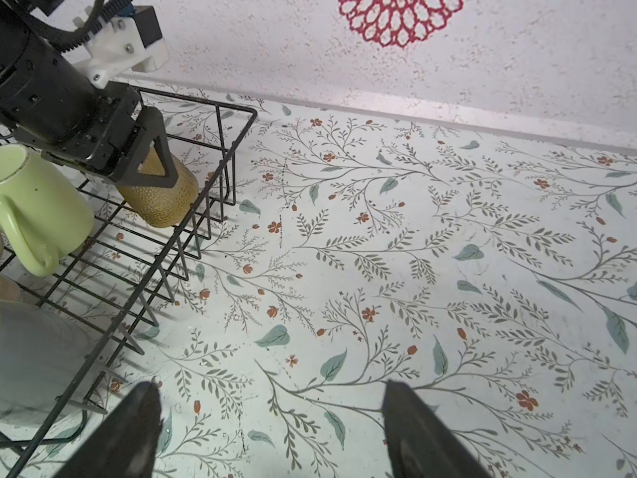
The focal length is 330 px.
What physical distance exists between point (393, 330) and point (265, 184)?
22.9cm

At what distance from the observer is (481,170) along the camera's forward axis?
0.456 m

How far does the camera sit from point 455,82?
501mm

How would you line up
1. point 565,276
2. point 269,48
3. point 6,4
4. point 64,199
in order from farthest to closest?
1. point 269,48
2. point 565,276
3. point 64,199
4. point 6,4

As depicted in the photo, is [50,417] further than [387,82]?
No

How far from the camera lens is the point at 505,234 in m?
0.405

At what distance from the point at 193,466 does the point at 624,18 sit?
613 millimetres

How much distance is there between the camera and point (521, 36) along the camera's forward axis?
17.24 inches

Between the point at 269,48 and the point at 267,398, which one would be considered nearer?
the point at 267,398

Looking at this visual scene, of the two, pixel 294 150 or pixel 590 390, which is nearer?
pixel 590 390

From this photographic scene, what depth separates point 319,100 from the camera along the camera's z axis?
56.5cm

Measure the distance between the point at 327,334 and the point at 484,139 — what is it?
344mm

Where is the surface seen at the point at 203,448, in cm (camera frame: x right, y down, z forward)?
(-9.9, 16.4, 28.3)

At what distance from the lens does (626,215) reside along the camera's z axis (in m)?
0.420

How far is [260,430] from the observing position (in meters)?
0.292

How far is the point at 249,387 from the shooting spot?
31.0cm

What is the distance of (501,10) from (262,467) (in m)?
0.529

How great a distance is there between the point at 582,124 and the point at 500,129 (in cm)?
9.8

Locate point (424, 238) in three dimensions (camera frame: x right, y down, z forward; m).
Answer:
(0.117, -0.003, 0.399)

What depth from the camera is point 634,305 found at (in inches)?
14.34

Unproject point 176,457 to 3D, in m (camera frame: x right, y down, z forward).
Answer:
(-0.121, 0.171, 0.278)

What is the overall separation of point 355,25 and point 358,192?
234mm

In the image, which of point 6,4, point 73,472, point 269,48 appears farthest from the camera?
point 269,48
